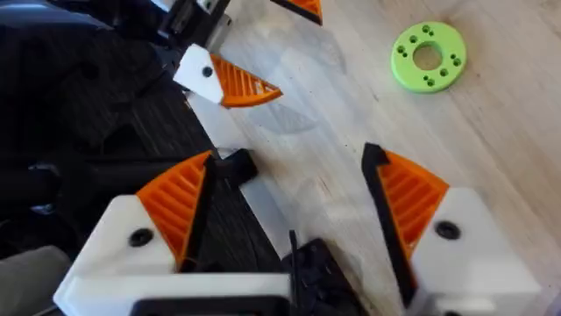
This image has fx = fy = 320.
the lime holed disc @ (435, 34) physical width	8.8 cm
